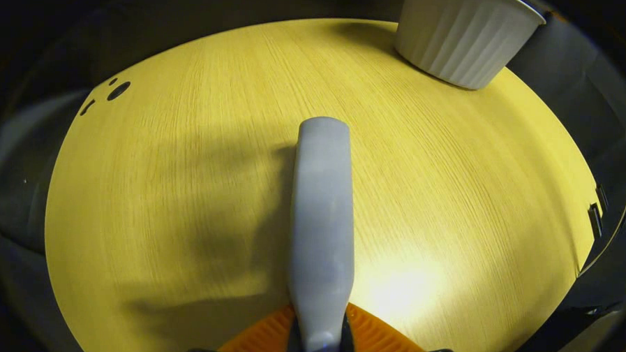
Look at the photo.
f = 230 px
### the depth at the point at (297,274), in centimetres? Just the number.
10.1

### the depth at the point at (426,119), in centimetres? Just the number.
21.6

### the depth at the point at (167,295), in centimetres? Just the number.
12.4

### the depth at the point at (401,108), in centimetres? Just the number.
22.1

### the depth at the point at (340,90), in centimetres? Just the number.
22.9

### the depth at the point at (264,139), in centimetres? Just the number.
19.4

